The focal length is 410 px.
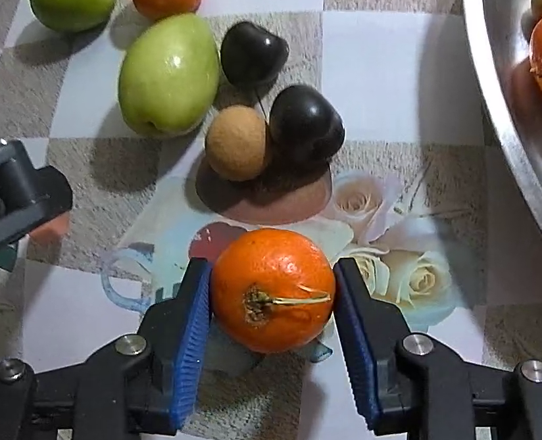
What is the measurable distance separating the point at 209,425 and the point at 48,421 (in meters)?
0.092

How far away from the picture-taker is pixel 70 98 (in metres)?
0.180

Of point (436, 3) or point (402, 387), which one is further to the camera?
point (436, 3)

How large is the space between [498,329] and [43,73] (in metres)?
0.250

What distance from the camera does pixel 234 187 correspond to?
6.20 inches

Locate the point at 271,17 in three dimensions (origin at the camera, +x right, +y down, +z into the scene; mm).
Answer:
(1, -91, 165)

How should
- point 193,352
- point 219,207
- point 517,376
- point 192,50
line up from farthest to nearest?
1. point 219,207
2. point 192,50
3. point 193,352
4. point 517,376

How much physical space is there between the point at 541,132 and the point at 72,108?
216mm

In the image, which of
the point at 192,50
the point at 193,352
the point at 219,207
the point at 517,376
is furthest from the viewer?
the point at 219,207

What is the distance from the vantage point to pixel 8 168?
0.240 feet

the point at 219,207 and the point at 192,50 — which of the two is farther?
the point at 219,207

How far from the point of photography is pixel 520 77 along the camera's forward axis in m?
0.140

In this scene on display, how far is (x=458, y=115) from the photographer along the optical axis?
0.474ft

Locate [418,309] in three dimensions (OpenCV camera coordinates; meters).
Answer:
(0.053, 0.034, 0.139)

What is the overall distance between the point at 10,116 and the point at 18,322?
11.3cm

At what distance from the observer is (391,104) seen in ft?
0.494

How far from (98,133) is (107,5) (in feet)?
0.215

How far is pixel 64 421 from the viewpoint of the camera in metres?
0.067

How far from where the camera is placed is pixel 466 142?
143 mm

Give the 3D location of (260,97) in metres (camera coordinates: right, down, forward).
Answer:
(-0.004, -0.051, 0.161)

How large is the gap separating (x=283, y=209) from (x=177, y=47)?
7.2 cm

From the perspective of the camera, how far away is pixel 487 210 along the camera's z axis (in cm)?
13.8
